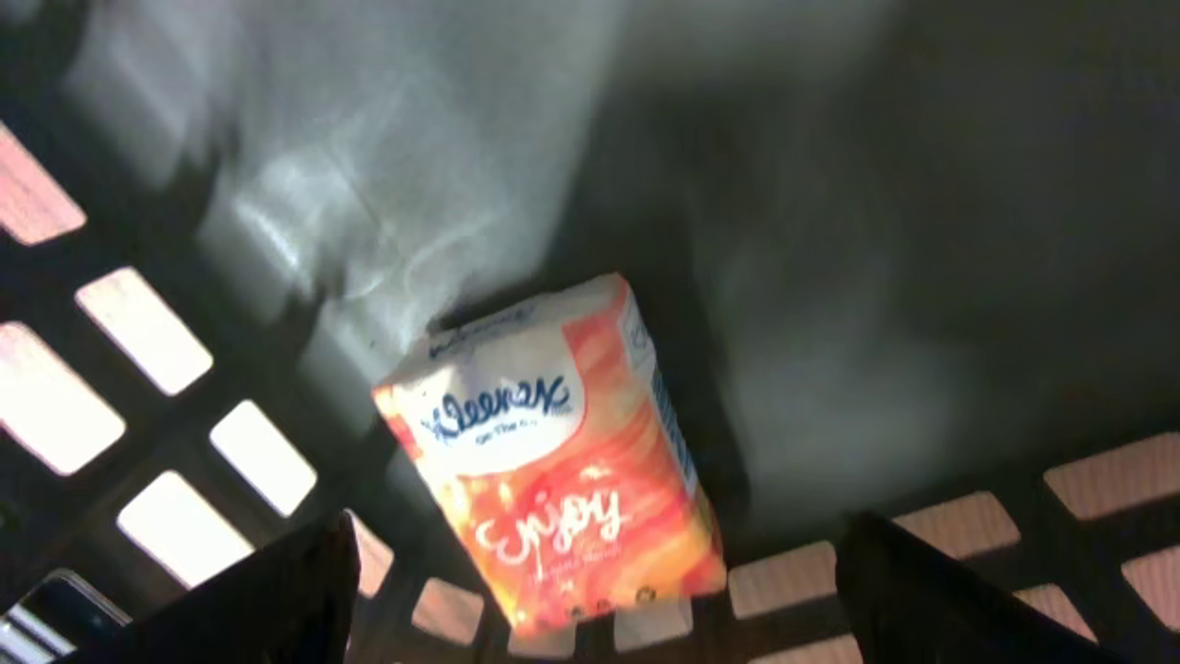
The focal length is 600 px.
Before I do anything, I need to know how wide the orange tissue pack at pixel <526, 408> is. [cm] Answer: Approximately 5.0 centimeters.
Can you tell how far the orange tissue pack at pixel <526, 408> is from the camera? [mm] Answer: It's roughly 112 millimeters from the lens.
